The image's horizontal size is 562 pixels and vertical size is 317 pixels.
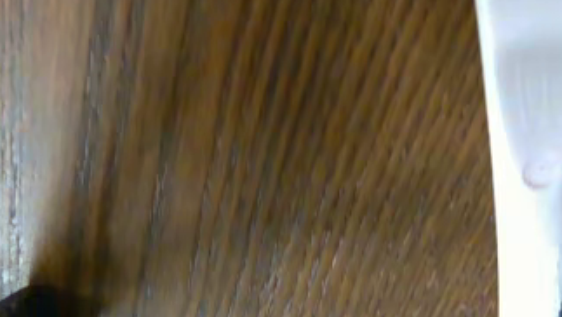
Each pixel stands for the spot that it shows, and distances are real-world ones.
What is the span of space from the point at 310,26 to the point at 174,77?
21 millimetres

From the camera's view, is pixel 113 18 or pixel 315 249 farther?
pixel 315 249

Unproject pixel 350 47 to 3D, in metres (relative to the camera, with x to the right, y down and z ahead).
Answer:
(0.010, -0.016, 0.079)

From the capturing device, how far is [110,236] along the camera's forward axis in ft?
0.310

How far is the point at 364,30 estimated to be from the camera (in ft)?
0.257

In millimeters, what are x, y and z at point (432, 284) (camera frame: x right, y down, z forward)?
(28, 23, 103)

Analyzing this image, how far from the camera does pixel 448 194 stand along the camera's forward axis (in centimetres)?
9.3

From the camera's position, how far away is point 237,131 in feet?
0.282

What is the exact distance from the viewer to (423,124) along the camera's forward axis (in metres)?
0.086

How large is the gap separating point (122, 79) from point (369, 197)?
0.043m

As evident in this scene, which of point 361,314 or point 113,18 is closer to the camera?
point 113,18

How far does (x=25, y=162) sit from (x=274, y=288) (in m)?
0.046

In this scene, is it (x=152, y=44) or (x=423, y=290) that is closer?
(x=152, y=44)

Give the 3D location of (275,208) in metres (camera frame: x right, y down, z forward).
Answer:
(-0.001, 0.008, 0.093)

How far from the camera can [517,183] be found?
0.301 feet

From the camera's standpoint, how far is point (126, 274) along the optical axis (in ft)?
0.324

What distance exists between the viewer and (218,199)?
0.301 feet

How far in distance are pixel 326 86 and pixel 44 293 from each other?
0.187ft

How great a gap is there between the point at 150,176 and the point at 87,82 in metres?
0.017

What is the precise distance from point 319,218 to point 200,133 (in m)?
0.025

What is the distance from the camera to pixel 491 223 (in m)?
0.097
